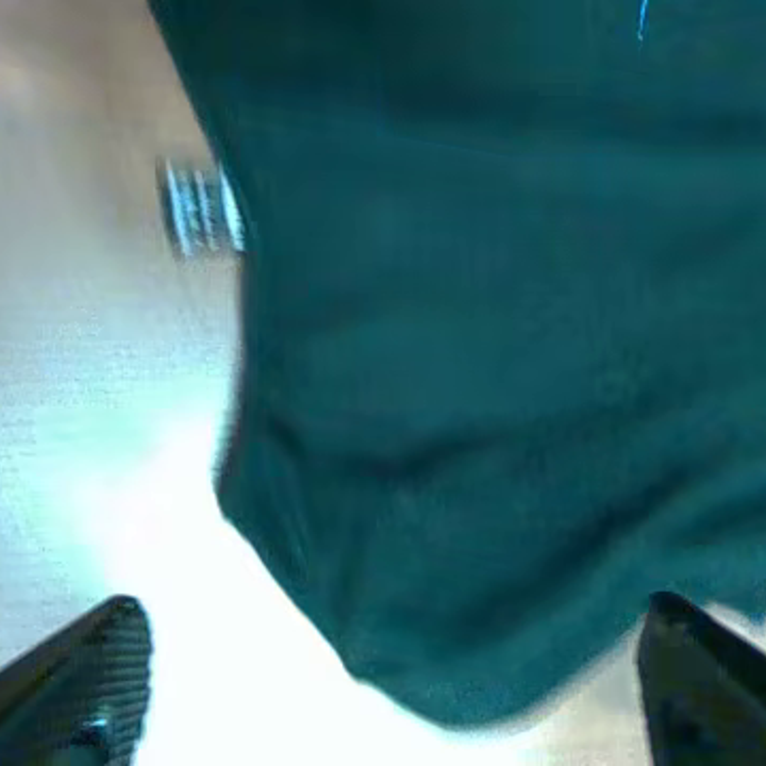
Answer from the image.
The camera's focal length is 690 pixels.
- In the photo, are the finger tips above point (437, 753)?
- yes
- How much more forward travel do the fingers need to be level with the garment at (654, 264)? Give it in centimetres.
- approximately 16.4 cm
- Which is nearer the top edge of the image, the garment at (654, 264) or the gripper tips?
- the garment at (654, 264)
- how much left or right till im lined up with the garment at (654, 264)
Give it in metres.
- 0.095 m right
